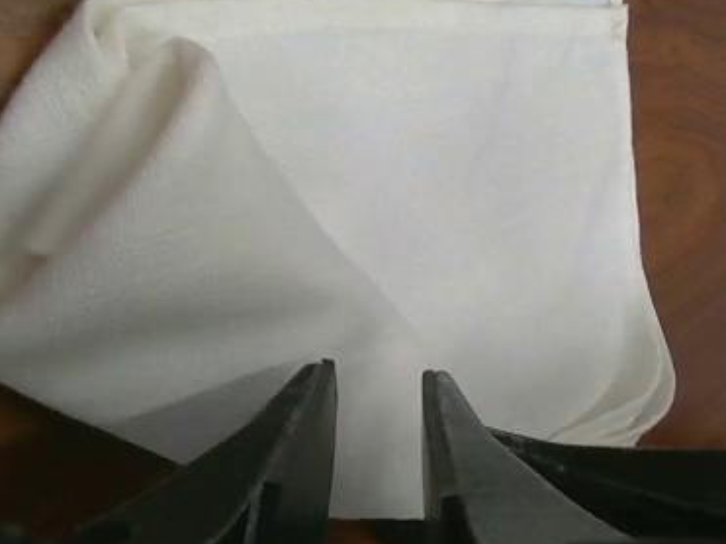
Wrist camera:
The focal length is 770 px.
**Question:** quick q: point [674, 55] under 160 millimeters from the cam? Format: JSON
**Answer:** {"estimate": false}

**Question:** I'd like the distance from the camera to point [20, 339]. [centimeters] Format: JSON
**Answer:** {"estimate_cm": 13.3}

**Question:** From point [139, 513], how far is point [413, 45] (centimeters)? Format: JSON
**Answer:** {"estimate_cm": 15.7}

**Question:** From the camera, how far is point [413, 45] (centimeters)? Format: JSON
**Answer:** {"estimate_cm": 20.7}

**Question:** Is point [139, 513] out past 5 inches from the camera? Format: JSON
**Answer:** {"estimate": false}

